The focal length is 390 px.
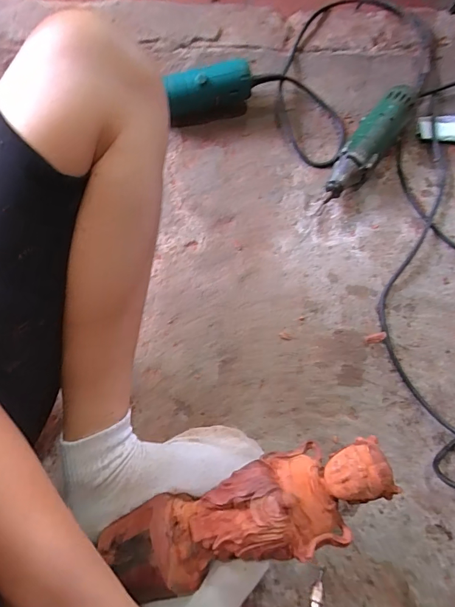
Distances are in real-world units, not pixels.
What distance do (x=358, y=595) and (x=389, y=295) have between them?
33.5 cm

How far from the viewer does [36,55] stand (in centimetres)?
26.6

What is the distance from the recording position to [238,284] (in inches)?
20.00

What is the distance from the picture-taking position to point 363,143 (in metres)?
0.517

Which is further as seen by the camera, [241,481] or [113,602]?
[241,481]

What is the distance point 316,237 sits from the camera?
0.531 meters

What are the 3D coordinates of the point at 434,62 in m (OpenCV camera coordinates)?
(0.318, -0.372, 0.594)

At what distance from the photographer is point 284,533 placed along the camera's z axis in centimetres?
29.7

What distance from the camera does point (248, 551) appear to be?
0.312m

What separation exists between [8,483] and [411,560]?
0.402 metres

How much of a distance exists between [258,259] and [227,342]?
0.398ft

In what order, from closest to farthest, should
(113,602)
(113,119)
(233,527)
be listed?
1. (113,602)
2. (113,119)
3. (233,527)

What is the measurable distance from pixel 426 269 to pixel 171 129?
411 millimetres

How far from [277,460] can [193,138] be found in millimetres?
462

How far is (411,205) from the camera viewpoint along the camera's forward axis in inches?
21.14

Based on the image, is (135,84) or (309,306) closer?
(135,84)

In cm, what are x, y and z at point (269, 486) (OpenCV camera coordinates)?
(3.4, 15.0, 31.5)

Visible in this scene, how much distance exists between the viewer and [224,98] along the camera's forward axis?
55.4 cm

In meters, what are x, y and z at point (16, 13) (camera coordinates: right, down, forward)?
(-0.320, -0.440, 0.585)

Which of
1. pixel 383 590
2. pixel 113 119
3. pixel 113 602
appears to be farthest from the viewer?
pixel 383 590

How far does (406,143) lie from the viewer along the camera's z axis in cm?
55.8

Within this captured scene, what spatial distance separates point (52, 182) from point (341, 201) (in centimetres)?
39.7

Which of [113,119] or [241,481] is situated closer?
[113,119]
